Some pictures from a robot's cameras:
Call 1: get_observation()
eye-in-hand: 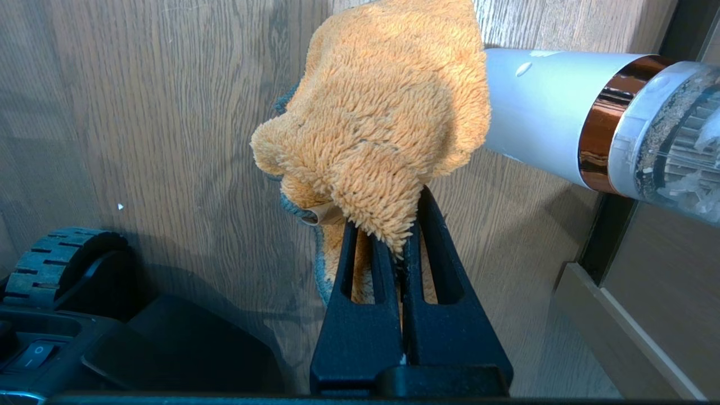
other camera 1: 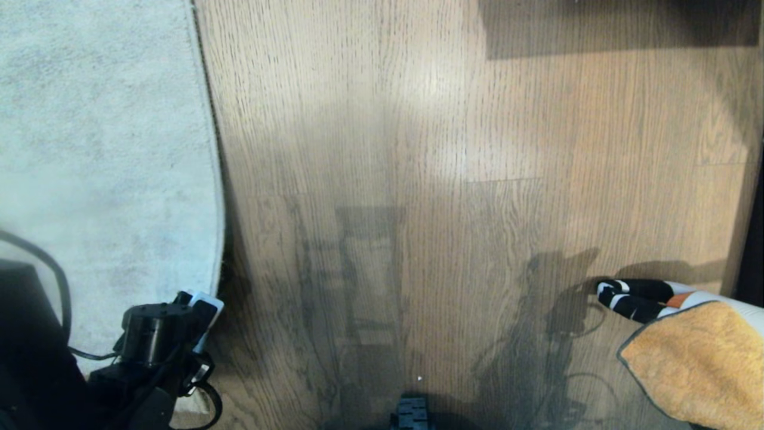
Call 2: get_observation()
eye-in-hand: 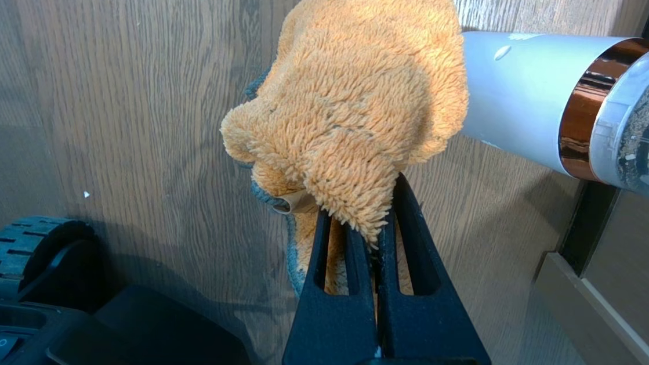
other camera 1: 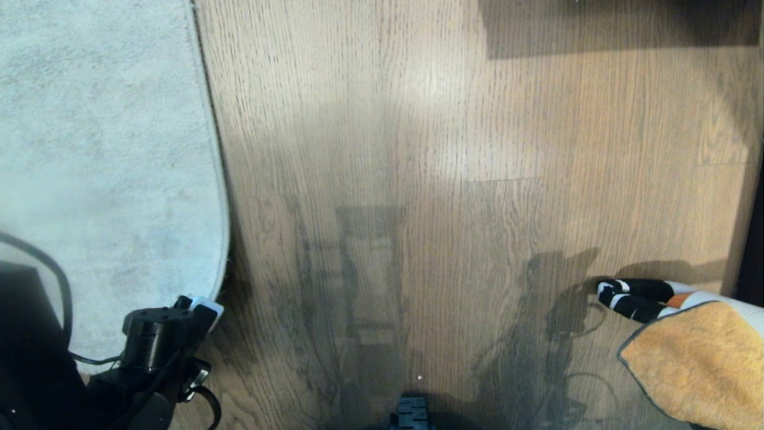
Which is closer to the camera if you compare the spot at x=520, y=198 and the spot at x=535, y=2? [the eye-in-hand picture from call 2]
the spot at x=535, y=2
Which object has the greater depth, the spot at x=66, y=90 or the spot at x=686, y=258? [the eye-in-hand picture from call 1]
the spot at x=66, y=90
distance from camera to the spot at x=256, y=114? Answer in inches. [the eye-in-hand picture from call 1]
15.4 in
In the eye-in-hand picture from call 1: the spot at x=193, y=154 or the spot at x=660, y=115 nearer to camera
the spot at x=660, y=115
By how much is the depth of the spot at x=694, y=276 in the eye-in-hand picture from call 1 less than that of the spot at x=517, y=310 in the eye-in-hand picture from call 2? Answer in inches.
7.3 in
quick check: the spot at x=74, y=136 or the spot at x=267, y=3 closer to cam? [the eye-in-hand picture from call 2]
the spot at x=267, y=3
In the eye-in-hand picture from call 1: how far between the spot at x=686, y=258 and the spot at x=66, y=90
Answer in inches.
24.7 in
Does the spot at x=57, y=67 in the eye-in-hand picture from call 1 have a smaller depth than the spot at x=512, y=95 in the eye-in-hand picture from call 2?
no
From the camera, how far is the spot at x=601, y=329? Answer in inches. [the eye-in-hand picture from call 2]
14.2 in
